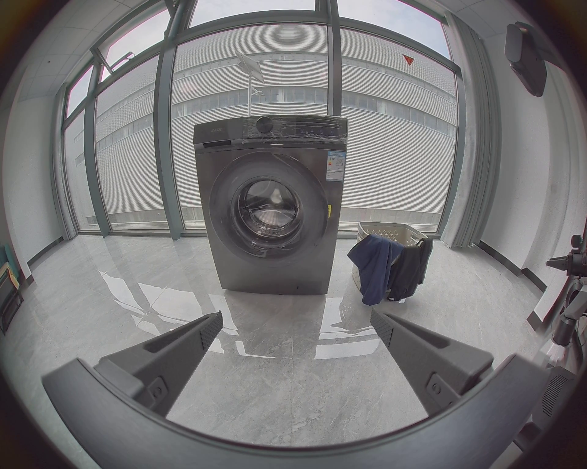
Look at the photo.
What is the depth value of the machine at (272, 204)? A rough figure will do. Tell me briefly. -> The machine at (272, 204) sits about 0.6 meters away.
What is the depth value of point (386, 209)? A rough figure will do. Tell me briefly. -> Point (386, 209) sits about 1.4 meters away.
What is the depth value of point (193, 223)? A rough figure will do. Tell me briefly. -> Point (193, 223) sits about 1.5 meters away.
